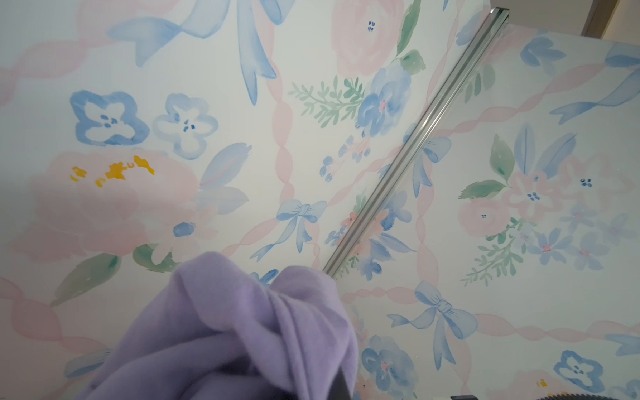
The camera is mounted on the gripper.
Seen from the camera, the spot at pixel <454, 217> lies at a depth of 23 inches.
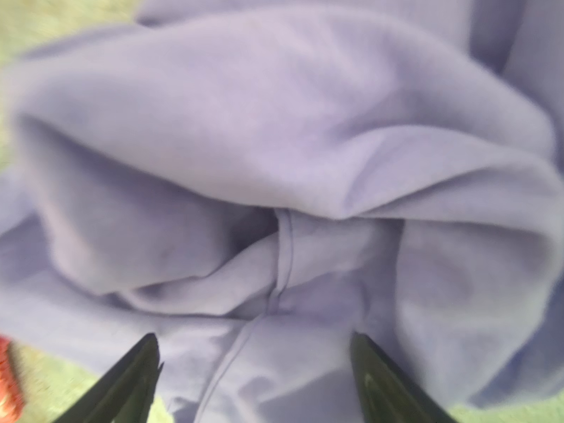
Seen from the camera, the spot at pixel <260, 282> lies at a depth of 4 inches.
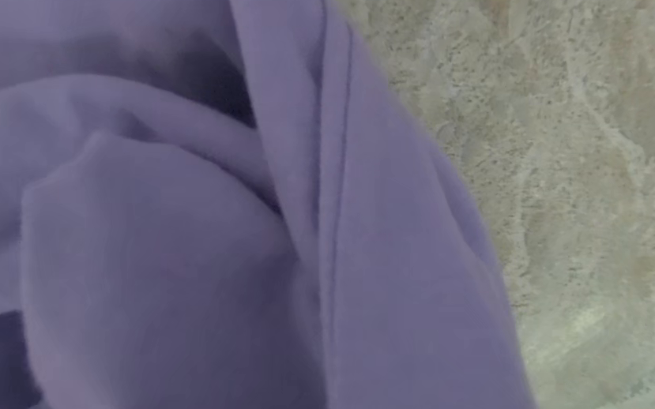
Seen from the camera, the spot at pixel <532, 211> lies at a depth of 7 inches.
